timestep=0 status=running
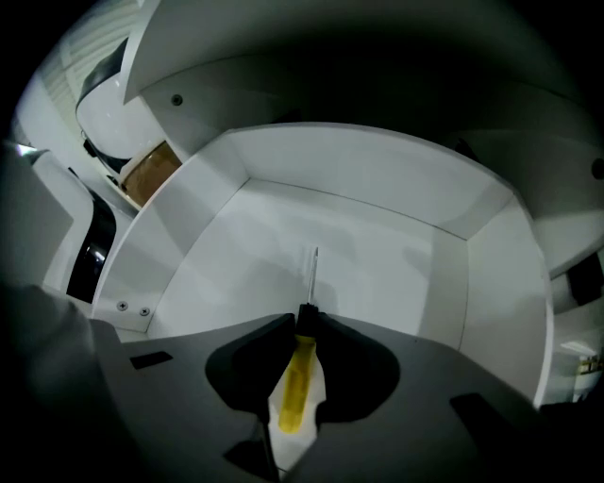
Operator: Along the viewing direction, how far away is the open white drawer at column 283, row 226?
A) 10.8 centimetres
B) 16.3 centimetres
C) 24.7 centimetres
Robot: B)
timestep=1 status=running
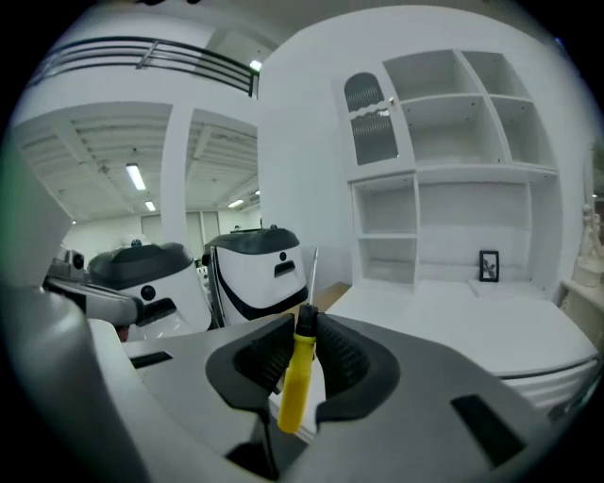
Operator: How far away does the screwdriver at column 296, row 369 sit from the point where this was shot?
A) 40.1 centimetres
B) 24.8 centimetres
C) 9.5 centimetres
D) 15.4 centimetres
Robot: C)
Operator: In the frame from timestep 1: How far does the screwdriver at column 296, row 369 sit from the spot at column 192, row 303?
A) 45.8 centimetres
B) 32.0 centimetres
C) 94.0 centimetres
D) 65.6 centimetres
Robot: D)
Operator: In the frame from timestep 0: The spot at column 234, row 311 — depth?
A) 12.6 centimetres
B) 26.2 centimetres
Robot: A)
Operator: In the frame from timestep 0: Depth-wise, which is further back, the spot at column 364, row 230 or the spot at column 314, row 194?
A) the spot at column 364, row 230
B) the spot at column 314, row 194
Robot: B)
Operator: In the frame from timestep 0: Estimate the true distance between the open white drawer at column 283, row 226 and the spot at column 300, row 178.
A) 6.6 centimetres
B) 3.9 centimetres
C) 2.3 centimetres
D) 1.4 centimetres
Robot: A)
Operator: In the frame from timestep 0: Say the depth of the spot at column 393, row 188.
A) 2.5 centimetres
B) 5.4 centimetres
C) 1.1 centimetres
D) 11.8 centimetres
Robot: D)
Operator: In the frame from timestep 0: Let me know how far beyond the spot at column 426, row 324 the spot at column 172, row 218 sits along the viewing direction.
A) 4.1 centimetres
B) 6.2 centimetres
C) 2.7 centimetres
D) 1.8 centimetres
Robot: A)
